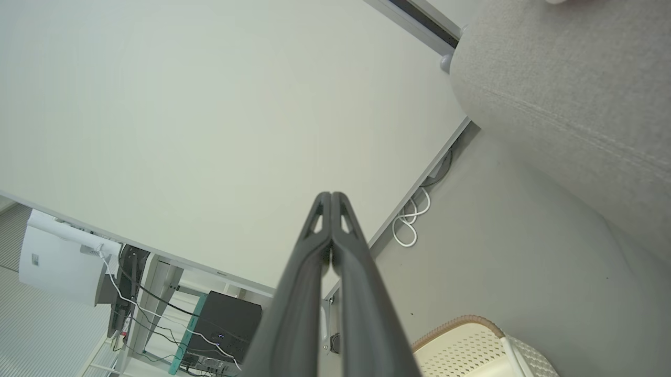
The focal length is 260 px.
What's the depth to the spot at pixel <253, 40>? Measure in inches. 23.9 inches.
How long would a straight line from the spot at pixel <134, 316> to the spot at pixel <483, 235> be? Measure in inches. 58.7 inches.
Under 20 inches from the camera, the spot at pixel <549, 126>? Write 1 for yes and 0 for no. 1
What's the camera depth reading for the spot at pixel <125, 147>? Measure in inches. 28.1 inches.
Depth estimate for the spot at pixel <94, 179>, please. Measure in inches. 29.6 inches.
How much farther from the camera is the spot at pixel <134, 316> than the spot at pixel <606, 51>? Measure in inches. 39.3 inches.
